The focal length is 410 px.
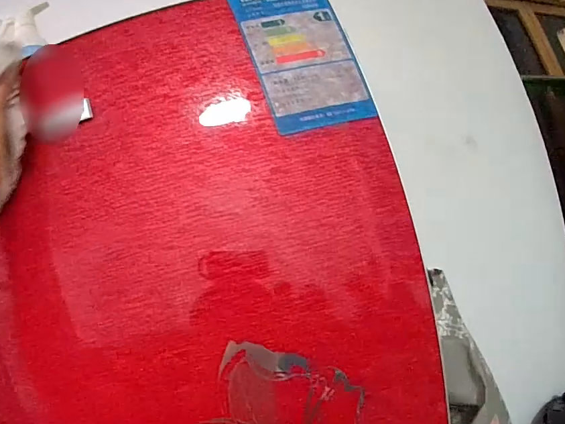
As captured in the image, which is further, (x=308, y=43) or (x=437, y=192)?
(x=437, y=192)

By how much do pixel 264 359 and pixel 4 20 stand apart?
0.586 m

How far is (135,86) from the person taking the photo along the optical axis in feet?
1.149

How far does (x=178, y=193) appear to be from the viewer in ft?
1.125

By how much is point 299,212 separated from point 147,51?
0.205 meters

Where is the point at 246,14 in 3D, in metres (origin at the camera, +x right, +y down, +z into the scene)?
(-0.026, -0.195, 0.371)

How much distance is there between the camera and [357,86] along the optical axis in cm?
37.6

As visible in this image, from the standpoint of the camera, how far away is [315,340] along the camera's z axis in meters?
0.341

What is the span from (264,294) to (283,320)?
0.091ft

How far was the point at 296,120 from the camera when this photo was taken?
0.364 m

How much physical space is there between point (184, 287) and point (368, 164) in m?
0.196

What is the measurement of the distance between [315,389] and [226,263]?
0.440ft

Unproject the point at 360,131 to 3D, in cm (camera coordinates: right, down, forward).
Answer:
(7.2, -7.5, 37.3)

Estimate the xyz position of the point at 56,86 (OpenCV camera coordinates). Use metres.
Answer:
(-0.208, -0.132, 0.342)

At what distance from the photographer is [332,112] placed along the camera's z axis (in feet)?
1.200

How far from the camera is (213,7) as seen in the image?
0.371 meters

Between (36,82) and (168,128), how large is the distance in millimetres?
150

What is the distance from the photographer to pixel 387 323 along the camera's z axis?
1.156ft

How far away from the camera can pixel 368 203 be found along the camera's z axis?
36.4cm
